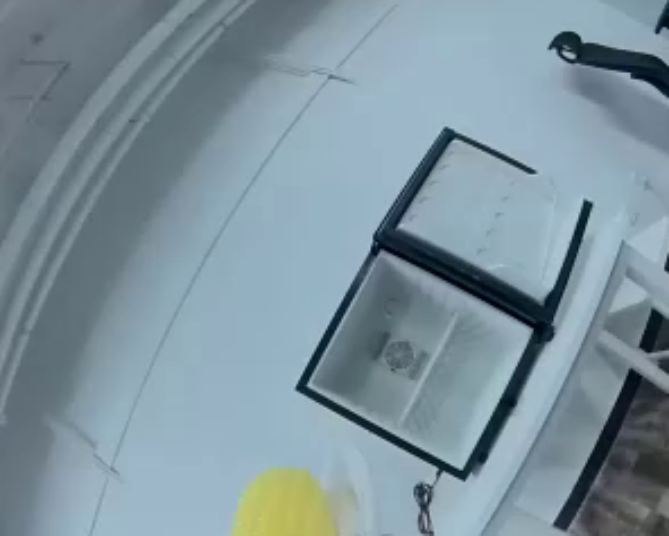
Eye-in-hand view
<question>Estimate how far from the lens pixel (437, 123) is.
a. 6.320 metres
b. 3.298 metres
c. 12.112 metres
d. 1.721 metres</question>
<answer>d</answer>
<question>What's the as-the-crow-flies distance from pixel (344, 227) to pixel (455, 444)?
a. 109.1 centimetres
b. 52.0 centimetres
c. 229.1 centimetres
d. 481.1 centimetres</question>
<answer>a</answer>
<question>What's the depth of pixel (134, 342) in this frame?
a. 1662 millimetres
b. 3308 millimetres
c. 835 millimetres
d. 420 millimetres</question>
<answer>a</answer>
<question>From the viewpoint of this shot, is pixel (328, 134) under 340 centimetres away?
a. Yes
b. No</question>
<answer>a</answer>
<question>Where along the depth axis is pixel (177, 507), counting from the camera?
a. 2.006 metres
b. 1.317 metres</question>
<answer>b</answer>
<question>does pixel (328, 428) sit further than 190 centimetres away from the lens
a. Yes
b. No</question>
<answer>b</answer>
